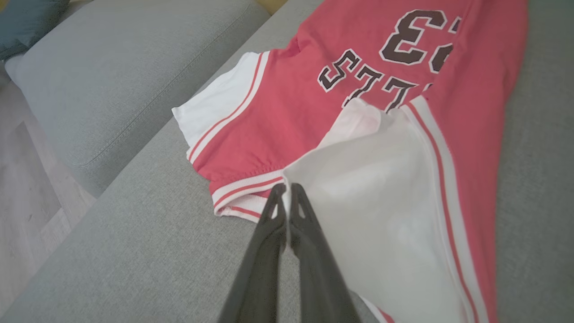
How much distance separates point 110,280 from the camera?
0.194 meters

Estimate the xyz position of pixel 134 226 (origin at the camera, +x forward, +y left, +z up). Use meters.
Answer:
(0.214, 0.152, -0.055)

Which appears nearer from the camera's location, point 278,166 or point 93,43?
point 278,166

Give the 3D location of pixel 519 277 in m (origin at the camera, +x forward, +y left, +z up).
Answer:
(0.123, -0.139, -0.064)

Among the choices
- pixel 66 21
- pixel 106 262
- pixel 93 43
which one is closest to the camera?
pixel 106 262

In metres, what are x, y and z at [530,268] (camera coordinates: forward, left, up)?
(0.123, -0.147, -0.059)

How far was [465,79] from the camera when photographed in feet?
0.532

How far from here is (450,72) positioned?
0.163 m

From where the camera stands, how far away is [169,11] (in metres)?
0.517

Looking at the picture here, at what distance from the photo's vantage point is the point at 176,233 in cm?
19.3

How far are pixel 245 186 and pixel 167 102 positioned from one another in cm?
33.4

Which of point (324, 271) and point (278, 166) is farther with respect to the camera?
point (278, 166)

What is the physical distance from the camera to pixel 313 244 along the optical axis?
0.236ft

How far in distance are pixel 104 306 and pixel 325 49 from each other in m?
0.321

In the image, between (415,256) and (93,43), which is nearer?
(415,256)

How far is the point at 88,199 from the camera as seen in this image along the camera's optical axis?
2.673 feet

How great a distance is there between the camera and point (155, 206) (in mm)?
217

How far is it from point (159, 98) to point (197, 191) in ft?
0.977

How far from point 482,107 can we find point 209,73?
0.450 metres

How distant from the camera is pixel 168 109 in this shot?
1.366 feet

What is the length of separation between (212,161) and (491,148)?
0.217 metres

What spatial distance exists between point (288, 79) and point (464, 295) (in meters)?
0.218

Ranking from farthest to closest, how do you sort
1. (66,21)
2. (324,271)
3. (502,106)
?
(66,21) → (502,106) → (324,271)
